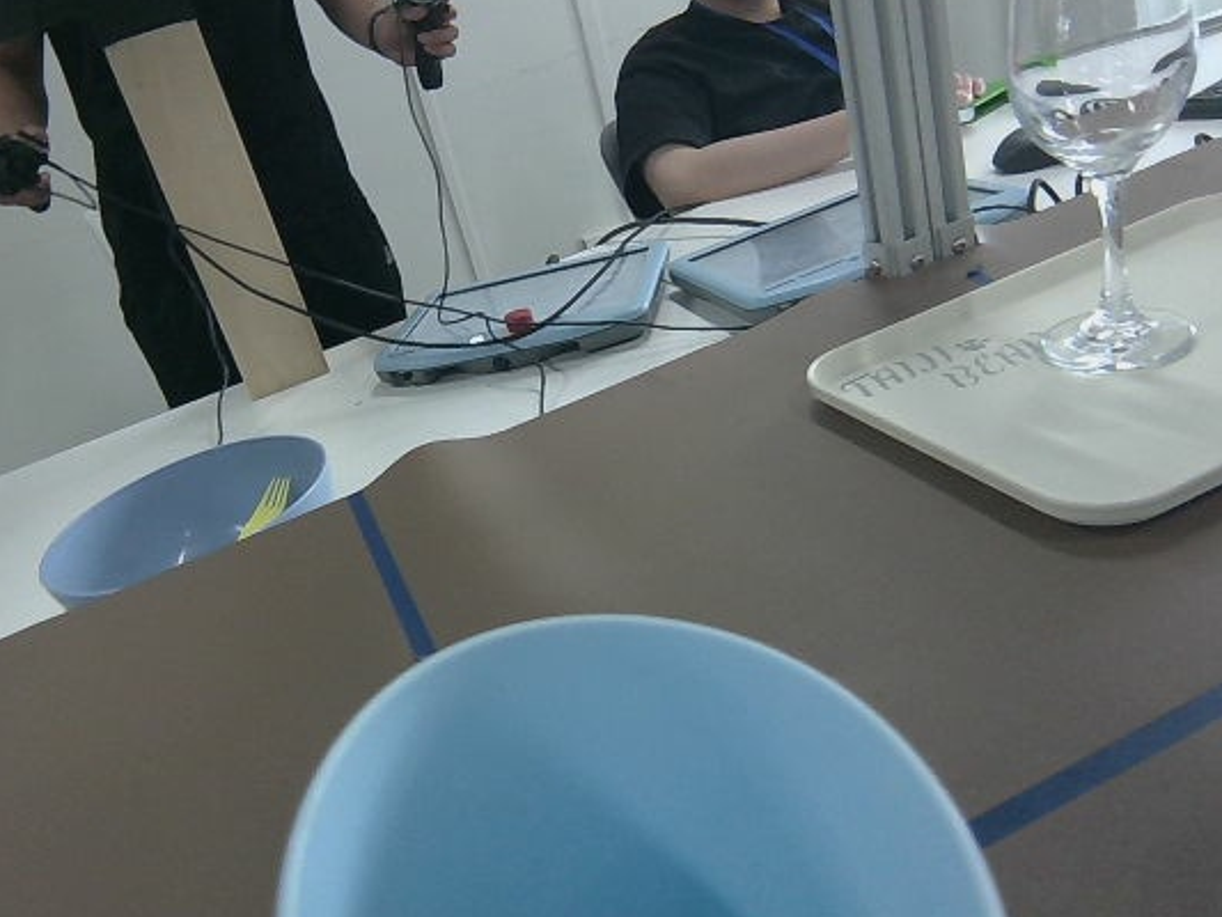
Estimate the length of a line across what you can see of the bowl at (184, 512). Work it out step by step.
True size ≈ 19.7 cm
Edges: (39, 571), (325, 452)
Apparent size = √((325 − 39)² + (571 − 452)²) = 310 px
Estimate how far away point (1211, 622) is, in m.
0.349
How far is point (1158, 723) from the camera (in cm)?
31.9
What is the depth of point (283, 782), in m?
0.413
